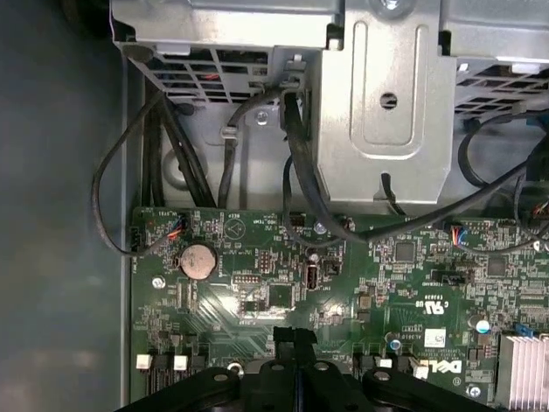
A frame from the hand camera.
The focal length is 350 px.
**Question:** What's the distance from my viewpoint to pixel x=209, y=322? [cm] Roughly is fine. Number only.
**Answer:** 21

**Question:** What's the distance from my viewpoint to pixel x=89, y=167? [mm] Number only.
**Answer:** 158

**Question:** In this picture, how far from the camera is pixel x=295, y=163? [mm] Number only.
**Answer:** 133

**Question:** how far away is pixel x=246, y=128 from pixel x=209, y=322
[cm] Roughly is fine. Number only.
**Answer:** 12

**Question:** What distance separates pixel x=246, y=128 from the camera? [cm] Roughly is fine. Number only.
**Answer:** 22

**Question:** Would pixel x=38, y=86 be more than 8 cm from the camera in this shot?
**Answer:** Yes.

